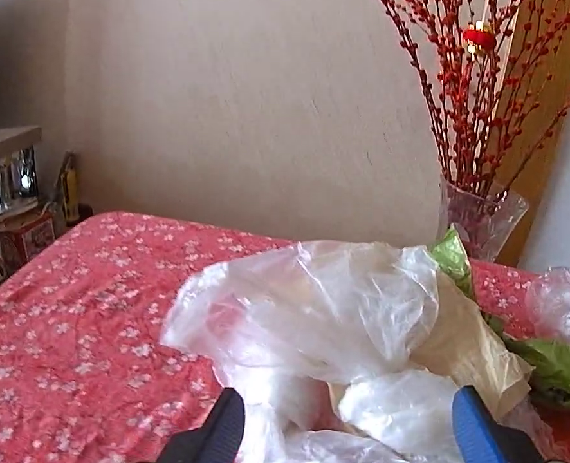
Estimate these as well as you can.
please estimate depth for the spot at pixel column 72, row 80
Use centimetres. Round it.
88

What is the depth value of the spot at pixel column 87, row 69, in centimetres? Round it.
86

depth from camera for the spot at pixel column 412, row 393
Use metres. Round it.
0.14

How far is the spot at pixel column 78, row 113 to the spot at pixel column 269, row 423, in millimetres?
1020

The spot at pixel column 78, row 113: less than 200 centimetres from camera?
Yes

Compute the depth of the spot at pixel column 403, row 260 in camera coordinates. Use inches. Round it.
8

